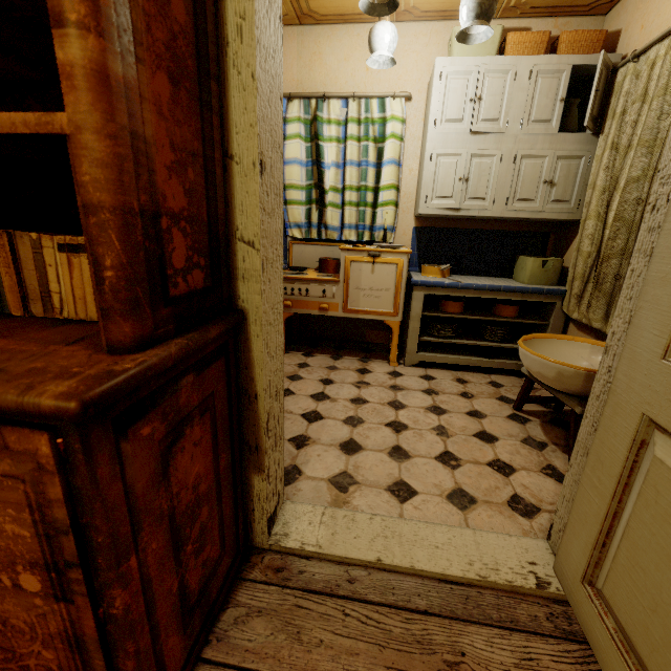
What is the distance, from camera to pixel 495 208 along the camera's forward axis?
2.78 meters

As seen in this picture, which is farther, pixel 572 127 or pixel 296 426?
pixel 572 127

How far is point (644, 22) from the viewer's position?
7.38 feet

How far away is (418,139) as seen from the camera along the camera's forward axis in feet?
10.3

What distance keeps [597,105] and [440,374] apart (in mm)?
2279

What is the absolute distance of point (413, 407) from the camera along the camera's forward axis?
2.42 metres

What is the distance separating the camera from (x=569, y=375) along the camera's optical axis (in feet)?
5.94

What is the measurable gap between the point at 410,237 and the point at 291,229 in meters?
1.22

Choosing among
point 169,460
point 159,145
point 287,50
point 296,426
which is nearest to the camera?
point 159,145

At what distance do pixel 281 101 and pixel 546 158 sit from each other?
2.50 metres

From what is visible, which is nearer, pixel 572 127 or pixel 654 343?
pixel 654 343

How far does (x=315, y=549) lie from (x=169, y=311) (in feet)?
3.52

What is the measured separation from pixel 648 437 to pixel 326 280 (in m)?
2.40

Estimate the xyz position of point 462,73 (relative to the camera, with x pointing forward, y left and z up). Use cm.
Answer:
(255, -97, 199)

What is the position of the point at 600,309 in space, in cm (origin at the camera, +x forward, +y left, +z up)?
(226, -179, 17)

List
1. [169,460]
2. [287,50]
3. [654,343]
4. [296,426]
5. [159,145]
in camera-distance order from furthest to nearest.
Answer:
[287,50] > [296,426] > [654,343] > [169,460] > [159,145]

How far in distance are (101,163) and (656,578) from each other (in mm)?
1465

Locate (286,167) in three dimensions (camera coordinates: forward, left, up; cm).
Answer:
(329, 48, 165)

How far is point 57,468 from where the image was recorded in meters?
0.53

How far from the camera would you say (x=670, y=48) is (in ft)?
6.14

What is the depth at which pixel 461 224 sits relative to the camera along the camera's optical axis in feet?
10.8

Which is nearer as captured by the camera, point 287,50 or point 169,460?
point 169,460

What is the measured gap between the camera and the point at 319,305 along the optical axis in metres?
3.09
